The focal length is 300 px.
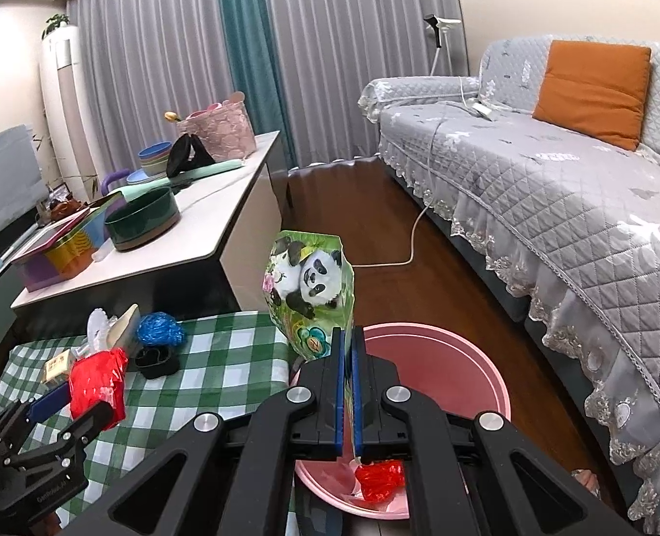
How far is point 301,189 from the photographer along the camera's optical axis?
1.775 meters

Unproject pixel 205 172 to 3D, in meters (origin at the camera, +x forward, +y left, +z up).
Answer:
(0.720, 0.336, 0.254)

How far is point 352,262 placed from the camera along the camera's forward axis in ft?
3.325

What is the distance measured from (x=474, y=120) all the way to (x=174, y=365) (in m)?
1.126

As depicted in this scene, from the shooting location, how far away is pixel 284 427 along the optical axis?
0.220ft

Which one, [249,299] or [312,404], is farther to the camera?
[249,299]

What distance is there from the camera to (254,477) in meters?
0.050

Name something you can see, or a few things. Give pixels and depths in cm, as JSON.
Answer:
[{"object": "pink bin", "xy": [488, 383], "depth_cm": 29.1}, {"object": "green panda-print packet", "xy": [311, 286], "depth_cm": 16.9}, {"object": "grey sofa", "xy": [590, 199], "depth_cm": 30.5}]

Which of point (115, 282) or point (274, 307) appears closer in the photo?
point (274, 307)

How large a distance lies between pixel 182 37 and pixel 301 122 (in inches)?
45.21

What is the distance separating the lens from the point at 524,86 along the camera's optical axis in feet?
3.309

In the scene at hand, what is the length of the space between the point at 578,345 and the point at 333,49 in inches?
83.06

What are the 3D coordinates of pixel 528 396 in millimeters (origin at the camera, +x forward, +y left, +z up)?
(481, -412, -274)

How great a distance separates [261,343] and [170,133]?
2131mm

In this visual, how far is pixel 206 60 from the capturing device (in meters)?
1.569

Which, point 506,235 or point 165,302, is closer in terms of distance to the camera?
point 165,302

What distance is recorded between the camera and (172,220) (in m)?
0.456

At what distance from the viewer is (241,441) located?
2.70 inches
